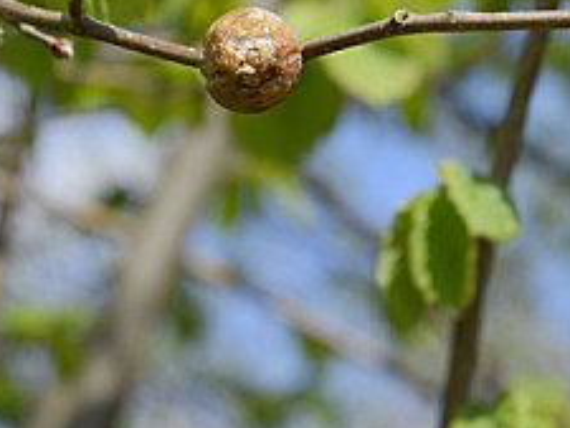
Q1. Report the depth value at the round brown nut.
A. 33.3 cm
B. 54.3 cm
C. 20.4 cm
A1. A.

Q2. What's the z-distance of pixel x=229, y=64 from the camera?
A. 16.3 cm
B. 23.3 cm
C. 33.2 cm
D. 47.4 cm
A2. C.

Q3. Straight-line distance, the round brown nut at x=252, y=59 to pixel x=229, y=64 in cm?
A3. 0.4 cm.

